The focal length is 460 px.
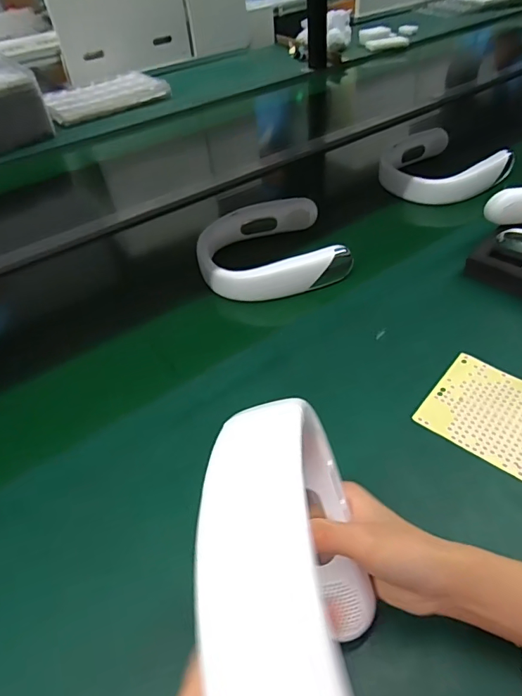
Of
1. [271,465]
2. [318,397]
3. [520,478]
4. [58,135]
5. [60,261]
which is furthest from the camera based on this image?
[60,261]

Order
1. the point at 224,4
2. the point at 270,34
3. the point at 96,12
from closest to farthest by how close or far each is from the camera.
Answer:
the point at 96,12
the point at 224,4
the point at 270,34

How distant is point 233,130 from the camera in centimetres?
171.6

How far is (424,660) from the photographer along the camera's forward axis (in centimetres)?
31.4

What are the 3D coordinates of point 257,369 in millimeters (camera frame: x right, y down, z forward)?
(-4, 25, 540)

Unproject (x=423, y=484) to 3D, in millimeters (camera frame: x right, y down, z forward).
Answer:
(148, 124, 413)

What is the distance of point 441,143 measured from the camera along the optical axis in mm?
873

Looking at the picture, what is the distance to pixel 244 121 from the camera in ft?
5.59

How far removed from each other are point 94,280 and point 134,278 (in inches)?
6.60

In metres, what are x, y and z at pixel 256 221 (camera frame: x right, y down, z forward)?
(-0.007, -0.199, 0.713)

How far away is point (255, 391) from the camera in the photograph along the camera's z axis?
20.40 inches

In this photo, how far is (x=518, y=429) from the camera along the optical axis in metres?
0.44

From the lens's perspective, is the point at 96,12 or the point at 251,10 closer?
the point at 96,12

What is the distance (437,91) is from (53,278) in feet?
6.49

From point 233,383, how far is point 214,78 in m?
1.39

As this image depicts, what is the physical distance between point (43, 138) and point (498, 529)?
4.230 feet

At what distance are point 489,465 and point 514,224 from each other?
1.231 feet

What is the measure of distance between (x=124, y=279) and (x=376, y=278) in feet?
5.44

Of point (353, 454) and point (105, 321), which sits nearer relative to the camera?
point (353, 454)

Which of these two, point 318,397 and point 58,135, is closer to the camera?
point 318,397

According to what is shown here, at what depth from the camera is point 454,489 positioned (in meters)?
0.40

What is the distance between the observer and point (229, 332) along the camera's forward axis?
589 mm

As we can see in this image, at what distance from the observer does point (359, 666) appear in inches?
12.58
